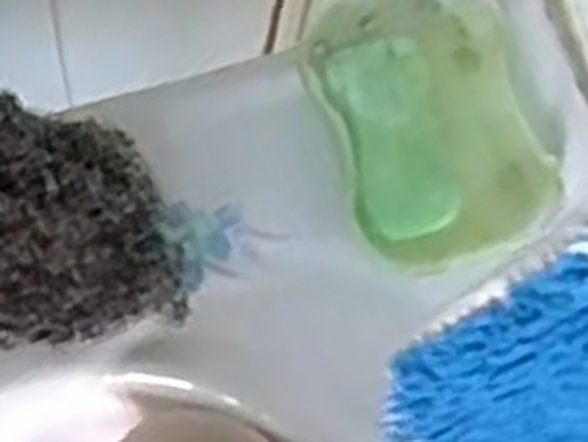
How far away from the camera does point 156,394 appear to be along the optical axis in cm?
50.5

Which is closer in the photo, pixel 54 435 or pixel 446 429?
pixel 446 429

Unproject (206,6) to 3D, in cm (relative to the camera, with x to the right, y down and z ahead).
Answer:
(-5.0, -12.3, 82.0)

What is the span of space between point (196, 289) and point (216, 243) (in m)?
0.018

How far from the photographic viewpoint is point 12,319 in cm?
48.4

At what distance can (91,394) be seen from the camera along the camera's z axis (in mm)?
511

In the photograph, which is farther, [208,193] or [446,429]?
[208,193]

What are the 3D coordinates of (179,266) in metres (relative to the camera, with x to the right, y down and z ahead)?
(-0.041, 0.016, 0.510)

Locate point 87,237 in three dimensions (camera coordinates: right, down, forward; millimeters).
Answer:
(-71, 6, 489)

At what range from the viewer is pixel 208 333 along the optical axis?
20.22 inches

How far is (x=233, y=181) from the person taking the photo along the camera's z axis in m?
0.526

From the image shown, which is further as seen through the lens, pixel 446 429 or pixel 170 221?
pixel 170 221

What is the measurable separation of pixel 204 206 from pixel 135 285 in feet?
0.152

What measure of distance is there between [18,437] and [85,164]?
102 millimetres

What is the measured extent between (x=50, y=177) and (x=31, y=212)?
1.5cm

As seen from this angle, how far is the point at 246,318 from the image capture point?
1.701 ft

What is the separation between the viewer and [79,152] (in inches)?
19.46

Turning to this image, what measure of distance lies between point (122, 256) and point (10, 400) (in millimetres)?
64

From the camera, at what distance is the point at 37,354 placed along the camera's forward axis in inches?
19.65

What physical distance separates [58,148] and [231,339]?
0.303ft

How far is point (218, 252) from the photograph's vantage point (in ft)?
1.693
